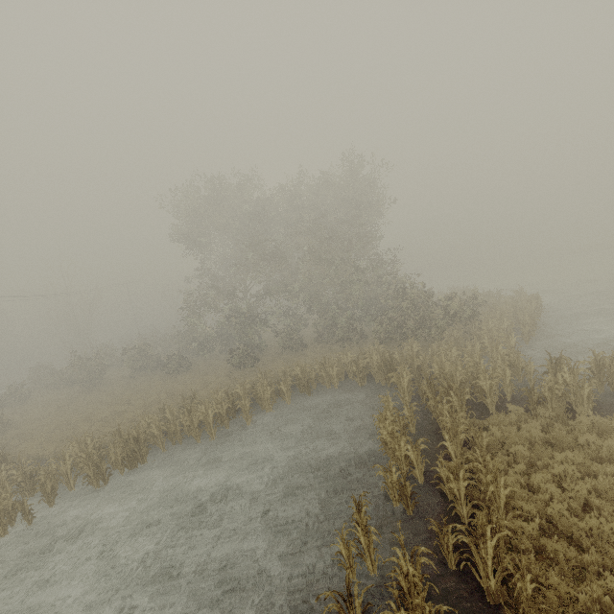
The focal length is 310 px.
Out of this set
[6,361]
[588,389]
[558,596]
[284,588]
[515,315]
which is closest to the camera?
[558,596]

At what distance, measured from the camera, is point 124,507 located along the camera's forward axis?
1145cm

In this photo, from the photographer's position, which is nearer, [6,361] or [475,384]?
[475,384]

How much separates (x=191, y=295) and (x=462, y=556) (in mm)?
29142

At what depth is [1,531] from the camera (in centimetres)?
1105

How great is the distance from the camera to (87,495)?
12.8m

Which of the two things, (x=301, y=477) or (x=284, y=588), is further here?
(x=301, y=477)

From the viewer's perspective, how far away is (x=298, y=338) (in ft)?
87.8

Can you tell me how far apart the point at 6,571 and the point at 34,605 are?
2.57 metres

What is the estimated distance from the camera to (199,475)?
12469 mm

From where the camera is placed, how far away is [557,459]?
8.47 metres

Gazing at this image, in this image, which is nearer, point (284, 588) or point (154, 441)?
point (284, 588)

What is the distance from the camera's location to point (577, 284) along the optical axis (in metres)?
31.9

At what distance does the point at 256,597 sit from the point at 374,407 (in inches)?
359

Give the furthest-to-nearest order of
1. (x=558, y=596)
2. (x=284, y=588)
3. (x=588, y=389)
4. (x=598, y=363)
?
(x=598, y=363), (x=588, y=389), (x=284, y=588), (x=558, y=596)

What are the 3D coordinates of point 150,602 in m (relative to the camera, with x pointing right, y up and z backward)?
(-3.88, -7.32, -7.59)

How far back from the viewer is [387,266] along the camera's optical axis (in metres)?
27.5

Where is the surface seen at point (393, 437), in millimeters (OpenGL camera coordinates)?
(2941, -4436, -10398)
